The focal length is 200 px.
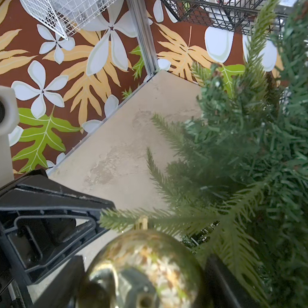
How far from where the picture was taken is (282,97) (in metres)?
0.129

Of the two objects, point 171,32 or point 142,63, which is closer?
point 171,32

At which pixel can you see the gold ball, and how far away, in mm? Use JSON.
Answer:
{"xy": [145, 278], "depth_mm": 67}

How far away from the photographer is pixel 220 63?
1.841ft

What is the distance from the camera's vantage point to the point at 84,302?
0.069 m

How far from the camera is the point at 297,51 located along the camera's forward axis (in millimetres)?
113

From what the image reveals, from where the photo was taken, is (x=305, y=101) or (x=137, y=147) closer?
(x=305, y=101)

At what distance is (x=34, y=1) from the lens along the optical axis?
1.201 ft

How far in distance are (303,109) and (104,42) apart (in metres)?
0.614

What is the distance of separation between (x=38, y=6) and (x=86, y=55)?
8.10 inches

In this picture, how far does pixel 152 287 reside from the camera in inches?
2.62

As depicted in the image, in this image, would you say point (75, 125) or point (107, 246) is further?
point (75, 125)

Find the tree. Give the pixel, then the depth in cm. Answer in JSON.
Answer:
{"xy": [306, 161], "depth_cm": 12.7}

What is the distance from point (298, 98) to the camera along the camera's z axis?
0.393 ft

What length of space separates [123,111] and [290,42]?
1.972 ft

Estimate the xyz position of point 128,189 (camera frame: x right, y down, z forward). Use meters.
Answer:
(-0.069, 0.089, 0.528)

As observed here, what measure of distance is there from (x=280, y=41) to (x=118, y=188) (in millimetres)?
475

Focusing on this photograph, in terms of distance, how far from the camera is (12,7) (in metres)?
0.412

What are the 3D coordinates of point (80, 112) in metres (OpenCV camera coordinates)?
(-0.248, -0.130, 0.657)
